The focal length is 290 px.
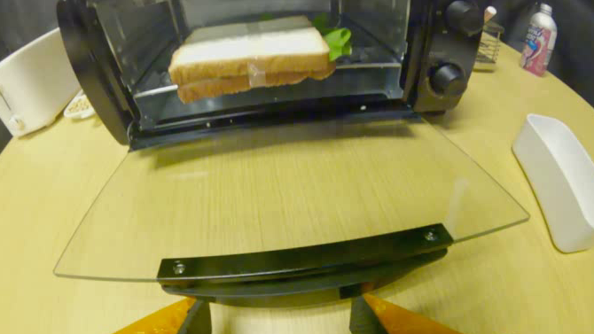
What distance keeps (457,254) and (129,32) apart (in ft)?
1.099

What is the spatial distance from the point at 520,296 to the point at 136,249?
0.284 meters

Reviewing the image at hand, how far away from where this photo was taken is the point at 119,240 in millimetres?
191

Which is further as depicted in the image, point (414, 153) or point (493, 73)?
point (493, 73)

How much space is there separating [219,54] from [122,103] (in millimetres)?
103

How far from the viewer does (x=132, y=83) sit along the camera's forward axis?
0.216 meters

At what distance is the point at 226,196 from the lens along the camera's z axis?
219 mm

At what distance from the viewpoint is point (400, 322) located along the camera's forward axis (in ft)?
0.330

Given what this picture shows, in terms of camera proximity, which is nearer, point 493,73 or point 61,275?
point 61,275

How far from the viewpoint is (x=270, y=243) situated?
18.7cm

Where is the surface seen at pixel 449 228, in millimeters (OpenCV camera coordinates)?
(111, 48, 185)

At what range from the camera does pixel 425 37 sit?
0.199 metres

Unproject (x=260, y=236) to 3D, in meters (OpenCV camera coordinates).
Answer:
(-0.025, 0.054, 0.191)

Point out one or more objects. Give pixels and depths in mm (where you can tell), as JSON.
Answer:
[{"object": "clear glass door", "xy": [288, 198]}, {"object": "black toaster oven", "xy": [280, 47], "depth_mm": 187}, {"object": "trough-shaped dish", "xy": [565, 182]}, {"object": "bottle", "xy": [538, 40]}, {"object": "tabletop", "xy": [66, 299], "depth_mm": 150}]

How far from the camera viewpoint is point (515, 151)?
232 mm

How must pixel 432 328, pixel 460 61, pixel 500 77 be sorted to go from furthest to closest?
pixel 500 77 > pixel 460 61 > pixel 432 328

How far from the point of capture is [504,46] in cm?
50.9

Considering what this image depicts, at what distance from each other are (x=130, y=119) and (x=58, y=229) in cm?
14.1
